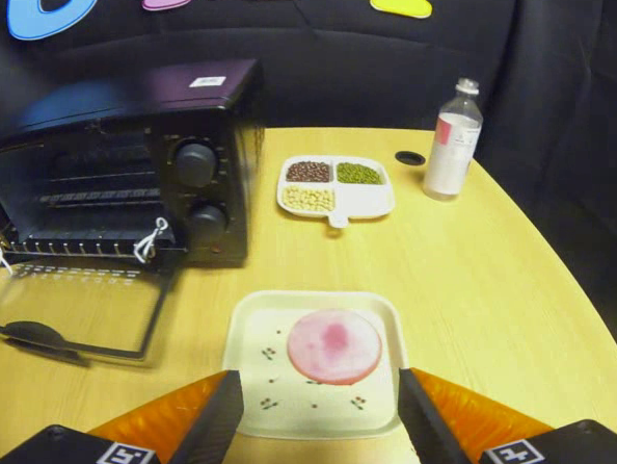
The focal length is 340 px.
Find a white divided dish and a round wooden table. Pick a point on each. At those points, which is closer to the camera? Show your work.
White divided dish: at (334, 187), depth ≈ 45.2 cm
Round wooden table: at (498, 289), depth ≈ 32.8 cm
Compare the depths: 32.8 < 45.2
Closer to the camera: round wooden table
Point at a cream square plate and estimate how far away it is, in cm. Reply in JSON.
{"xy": [316, 417], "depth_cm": 22.4}
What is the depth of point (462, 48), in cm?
69.8
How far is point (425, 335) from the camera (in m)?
0.285
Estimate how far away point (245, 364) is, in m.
0.260
